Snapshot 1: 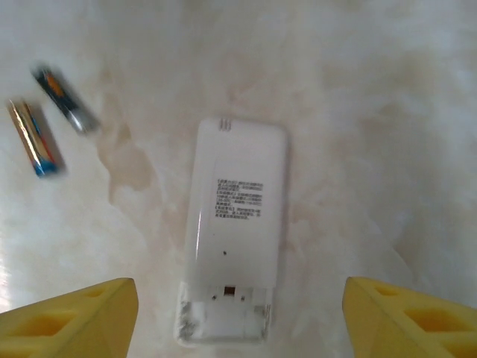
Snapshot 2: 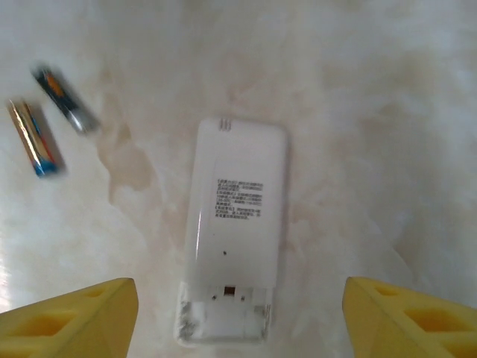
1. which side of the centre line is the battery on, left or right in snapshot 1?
left
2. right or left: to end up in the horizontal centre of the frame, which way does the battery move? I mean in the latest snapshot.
right
